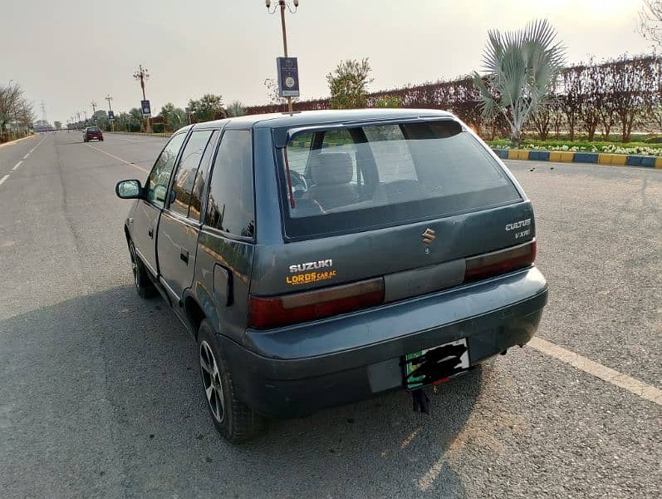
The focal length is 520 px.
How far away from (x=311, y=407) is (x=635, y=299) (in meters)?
3.04

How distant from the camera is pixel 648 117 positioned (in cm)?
1622

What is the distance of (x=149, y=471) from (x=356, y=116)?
78.7 inches

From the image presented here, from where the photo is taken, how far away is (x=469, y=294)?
8.07ft

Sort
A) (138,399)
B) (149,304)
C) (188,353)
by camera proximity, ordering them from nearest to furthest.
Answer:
(138,399) → (188,353) → (149,304)

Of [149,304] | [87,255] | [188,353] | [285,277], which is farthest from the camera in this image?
[87,255]

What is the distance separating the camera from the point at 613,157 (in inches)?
471

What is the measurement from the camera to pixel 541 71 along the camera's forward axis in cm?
1584

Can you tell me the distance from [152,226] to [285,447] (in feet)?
6.48

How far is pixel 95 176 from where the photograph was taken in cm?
1683

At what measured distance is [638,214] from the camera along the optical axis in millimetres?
6734

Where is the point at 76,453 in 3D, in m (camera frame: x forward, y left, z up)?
(2.62, 1.29, -1.03)

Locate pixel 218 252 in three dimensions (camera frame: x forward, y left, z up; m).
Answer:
(2.42, 0.53, -0.01)

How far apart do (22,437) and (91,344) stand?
117 cm

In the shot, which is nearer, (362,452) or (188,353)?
(362,452)

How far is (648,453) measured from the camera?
90.9 inches

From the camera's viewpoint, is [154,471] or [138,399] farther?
[138,399]

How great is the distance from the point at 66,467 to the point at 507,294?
2309 mm

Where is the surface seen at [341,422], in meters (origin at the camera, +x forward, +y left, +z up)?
(2.74, -0.06, -0.92)

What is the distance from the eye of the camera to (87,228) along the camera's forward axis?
827 cm

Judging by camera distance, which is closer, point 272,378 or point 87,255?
point 272,378

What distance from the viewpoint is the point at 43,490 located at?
2367mm

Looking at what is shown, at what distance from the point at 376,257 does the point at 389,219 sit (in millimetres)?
189
